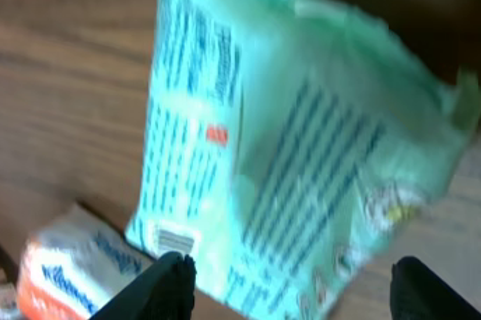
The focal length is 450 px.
> Could you work out the full three-part move from my fingertips to the green wipes pack at (309, 132)?
right by 3 millimeters, up by 28 millimeters, forward by 13 millimeters
